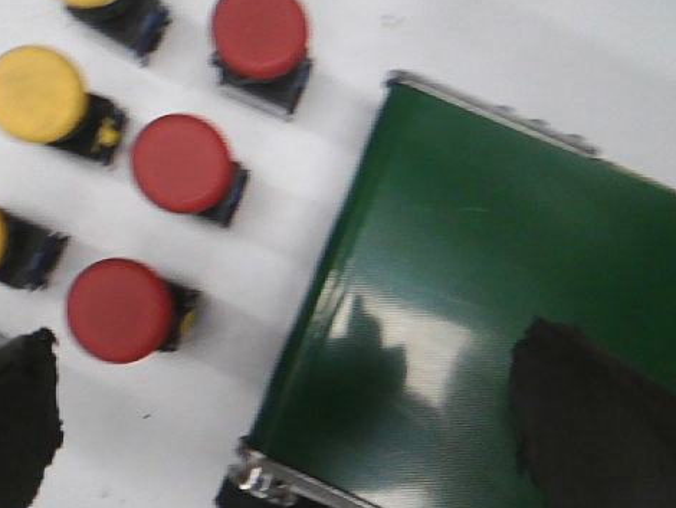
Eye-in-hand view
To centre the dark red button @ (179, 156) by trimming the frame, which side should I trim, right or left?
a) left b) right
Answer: b
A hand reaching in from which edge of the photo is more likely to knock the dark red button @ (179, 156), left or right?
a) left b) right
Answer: a
